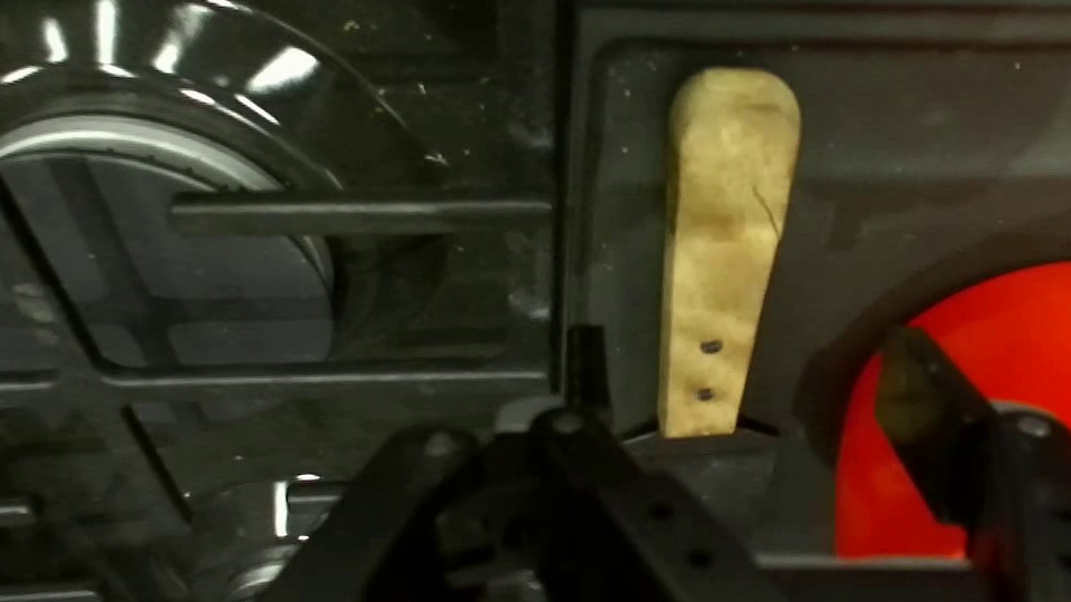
Query: teleop here, will the wooden handle seen at (733, 106) fit between the pads at 0.5 inches open?
(1) Yes
(2) No
Result: 2
